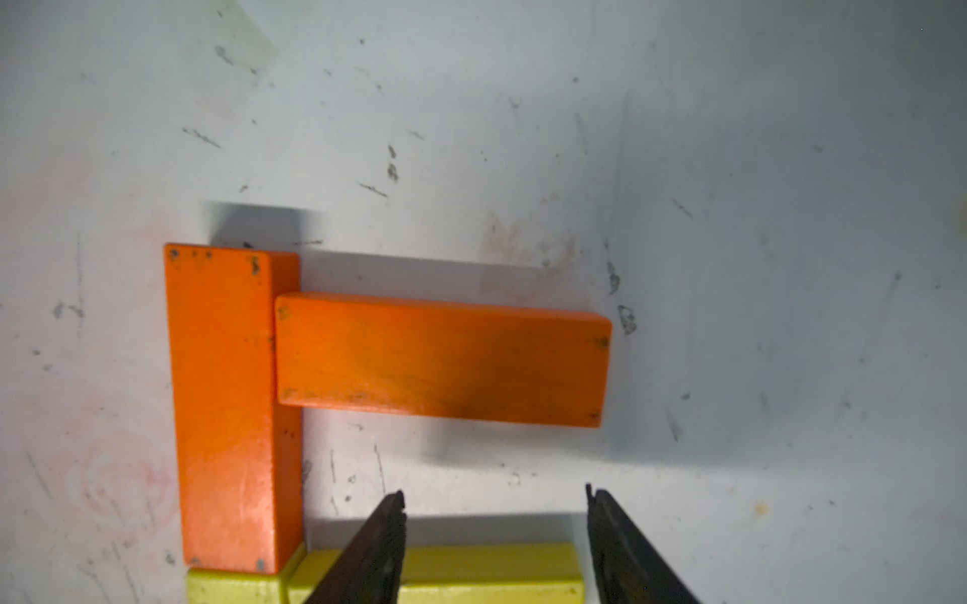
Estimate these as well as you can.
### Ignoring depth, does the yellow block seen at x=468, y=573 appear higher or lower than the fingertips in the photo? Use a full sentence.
In the photo, the yellow block seen at x=468, y=573 appears lower than the fingertips.

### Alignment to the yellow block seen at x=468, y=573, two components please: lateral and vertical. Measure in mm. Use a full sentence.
Getting the TCP in line with the yellow block seen at x=468, y=573 takes 7 mm left and 27 mm down.

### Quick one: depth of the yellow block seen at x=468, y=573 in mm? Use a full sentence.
The camera sees the yellow block seen at x=468, y=573 at a depth of 105 mm.

